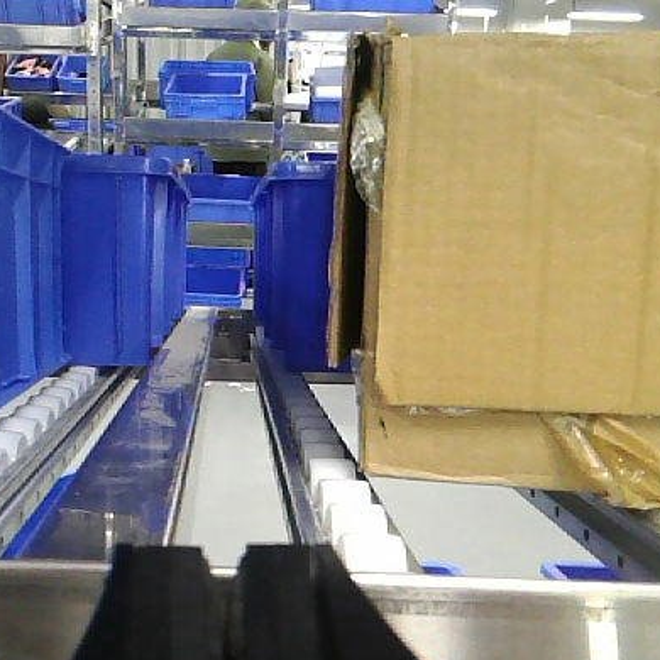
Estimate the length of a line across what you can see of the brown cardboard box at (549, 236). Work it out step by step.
Actual size: about 18.7 cm
Edges: (545, 488), (553, 36)
Size in the image = sqrt((553 - 545)^2 + (488 - 36)^2) = 452 px
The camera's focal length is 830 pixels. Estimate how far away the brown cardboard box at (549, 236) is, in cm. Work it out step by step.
Depth = focal length * actual size / size in the image = 830 * 18.7 / 452 = 34.3 cm
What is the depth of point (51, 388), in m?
0.654
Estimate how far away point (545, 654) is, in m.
0.221
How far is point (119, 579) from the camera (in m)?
0.103
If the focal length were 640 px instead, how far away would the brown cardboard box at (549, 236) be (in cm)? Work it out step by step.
Depth = focal length * actual size / size in the image = 640 * 18.7 / 452 = 26.5 cm
